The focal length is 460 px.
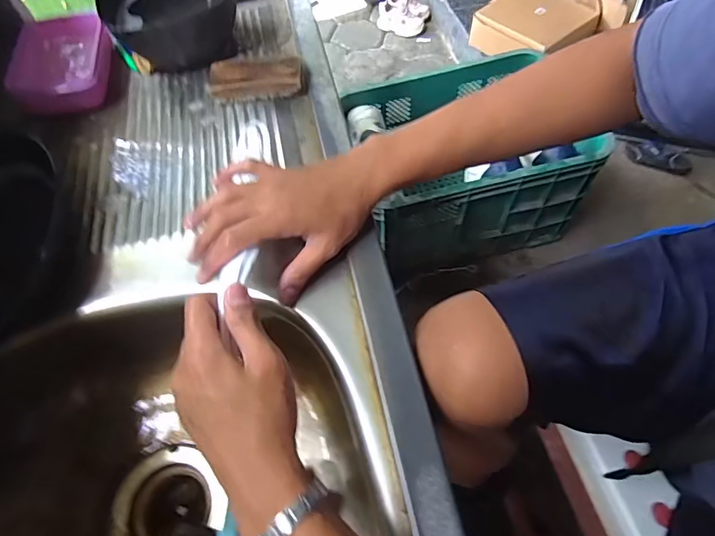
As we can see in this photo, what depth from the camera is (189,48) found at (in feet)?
1.667

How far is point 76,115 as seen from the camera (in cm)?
50.9

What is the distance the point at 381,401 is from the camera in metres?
0.353

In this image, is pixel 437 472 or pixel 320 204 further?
pixel 320 204

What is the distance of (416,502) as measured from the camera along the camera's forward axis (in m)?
0.319

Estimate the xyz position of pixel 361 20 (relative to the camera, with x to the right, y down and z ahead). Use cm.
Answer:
(1.0, -98.8, 175.8)

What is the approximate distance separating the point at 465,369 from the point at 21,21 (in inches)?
27.38

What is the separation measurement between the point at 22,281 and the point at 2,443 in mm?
147

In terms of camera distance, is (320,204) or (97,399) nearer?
(320,204)

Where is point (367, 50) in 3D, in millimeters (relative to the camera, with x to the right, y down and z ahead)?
(35, -819, 1669)

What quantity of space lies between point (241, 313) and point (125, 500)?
0.884 feet

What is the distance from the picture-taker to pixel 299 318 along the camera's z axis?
0.401 meters

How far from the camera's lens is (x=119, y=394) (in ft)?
1.527

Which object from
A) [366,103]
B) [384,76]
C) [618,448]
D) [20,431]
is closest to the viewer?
[20,431]

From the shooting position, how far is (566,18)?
1.321 meters

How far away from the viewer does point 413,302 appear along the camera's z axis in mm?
1082

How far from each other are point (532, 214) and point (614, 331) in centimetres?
70.7

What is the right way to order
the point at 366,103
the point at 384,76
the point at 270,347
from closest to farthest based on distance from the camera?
the point at 270,347, the point at 366,103, the point at 384,76

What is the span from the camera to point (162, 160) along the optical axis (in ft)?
1.563

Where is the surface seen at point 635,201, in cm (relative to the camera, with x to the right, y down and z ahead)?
(75.1, -18.8, 128.0)

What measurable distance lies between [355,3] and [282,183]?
1.859m

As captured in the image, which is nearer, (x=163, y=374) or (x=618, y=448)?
(x=163, y=374)

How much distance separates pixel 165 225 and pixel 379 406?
0.263 meters
